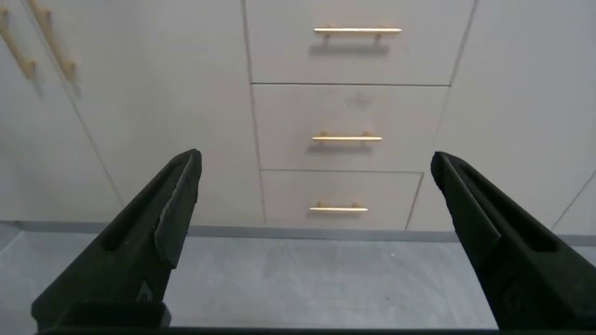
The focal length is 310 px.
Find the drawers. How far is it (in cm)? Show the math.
Pixel: (346, 111)
Opposite edges: (258, 125), (435, 130)
Size in pixels = sqrt((435 - 258)**2 + (130 - 125)**2) = 177 px
Real size ~ 38.2 cm
Distance from the camera = focal length * real size / size in pixels = 310 * 38.2 / 177 = 66.9 cm
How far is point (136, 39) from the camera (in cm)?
56.5
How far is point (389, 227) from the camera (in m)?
0.831
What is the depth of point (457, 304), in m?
0.785
